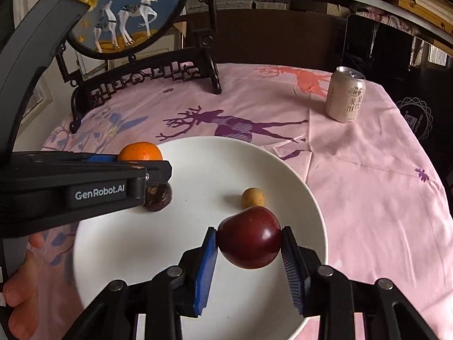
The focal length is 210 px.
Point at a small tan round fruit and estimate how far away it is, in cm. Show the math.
Position in the image: (252, 197)
Endpoints: (241, 199), (264, 196)
Size in pixels = sqrt((264 - 241)**2 + (199 - 196)**2) = 23 px
Real size ~ 2.3 cm
Distance from the camera = focal length * real size / size in pixels = 210 * 2.3 / 23 = 21.0 cm
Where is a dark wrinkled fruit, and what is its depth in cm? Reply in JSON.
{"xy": [158, 197], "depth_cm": 20.1}
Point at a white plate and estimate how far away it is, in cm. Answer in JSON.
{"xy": [250, 317], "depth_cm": 14.5}
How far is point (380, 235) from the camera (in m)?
0.192
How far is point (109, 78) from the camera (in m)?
0.356
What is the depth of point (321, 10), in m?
0.729
